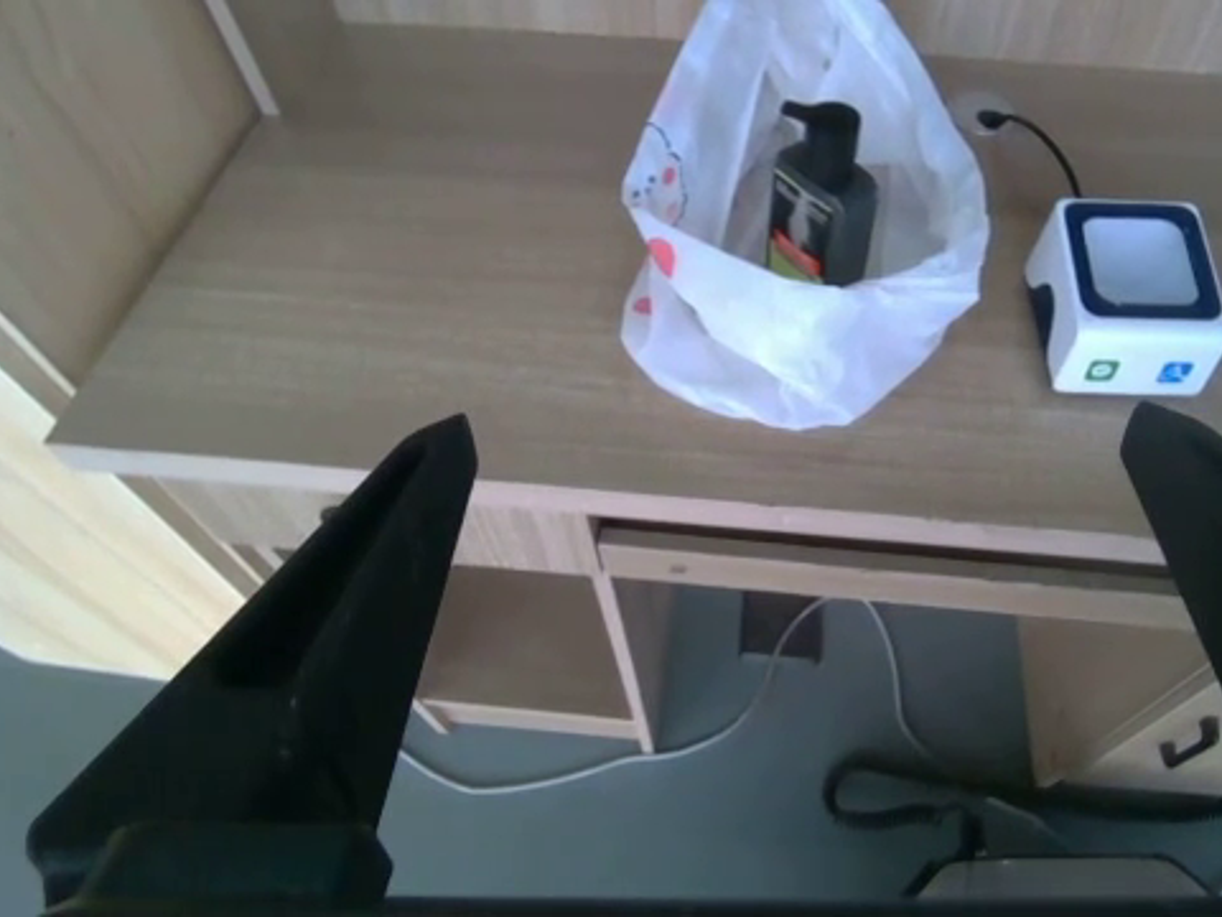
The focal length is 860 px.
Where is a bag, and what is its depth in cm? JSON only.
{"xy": [782, 352], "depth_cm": 44.3}
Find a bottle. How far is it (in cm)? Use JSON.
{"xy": [823, 207], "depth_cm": 47.1}
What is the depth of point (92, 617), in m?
0.882
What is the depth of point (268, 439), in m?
0.488
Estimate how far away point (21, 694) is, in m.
1.129
